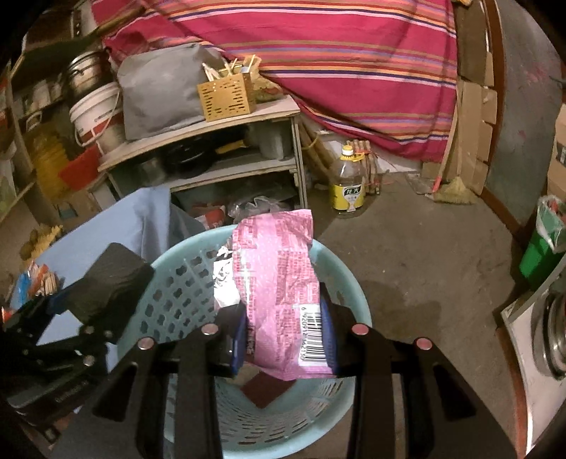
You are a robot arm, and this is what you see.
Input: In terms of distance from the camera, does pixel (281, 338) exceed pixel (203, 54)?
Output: Nope
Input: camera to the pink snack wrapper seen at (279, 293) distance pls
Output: 9.8cm
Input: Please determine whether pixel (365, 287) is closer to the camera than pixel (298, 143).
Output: Nope
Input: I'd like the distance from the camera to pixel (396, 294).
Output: 68.6cm
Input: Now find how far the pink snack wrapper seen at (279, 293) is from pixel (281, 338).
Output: 2.1cm
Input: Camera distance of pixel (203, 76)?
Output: 54.0cm
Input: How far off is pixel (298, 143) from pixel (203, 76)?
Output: 39.9cm
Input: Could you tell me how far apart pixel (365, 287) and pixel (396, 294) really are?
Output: 12.1cm
